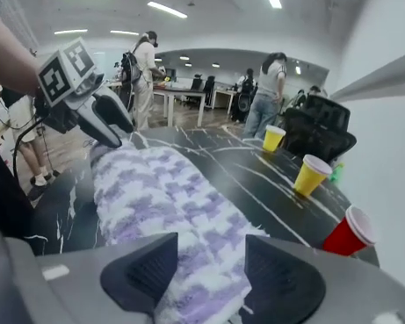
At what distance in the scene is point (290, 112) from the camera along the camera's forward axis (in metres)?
0.773

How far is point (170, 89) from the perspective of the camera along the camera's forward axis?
66.65 inches

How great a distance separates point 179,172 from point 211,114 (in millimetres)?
3457

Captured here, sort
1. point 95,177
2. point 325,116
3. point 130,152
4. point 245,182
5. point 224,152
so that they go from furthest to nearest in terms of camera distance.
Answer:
point 325,116 → point 224,152 → point 245,182 → point 130,152 → point 95,177

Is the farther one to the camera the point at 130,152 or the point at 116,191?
the point at 130,152

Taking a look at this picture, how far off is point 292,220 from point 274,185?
0.105 metres

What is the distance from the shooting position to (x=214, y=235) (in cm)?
16.7

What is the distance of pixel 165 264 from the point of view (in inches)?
3.36

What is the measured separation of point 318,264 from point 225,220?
0.158m

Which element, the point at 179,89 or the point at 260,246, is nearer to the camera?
the point at 260,246

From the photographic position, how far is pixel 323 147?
24.09 inches

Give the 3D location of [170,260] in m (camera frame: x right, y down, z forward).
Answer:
(-0.028, 0.081, 0.092)

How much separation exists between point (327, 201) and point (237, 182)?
260 millimetres

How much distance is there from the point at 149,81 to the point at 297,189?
2.072 metres

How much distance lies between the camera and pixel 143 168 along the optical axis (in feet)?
0.643

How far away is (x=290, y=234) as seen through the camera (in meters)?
0.182

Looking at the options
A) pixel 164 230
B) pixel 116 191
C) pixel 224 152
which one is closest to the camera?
pixel 164 230

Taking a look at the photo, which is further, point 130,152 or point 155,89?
point 155,89

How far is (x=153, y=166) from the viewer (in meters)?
0.283

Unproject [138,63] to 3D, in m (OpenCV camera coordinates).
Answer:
(-0.846, -1.305, 1.444)

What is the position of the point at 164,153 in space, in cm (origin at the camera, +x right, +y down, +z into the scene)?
(-9.7, -2.0, 32.6)

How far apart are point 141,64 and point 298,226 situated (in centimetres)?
215.0

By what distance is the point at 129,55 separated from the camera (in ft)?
4.416
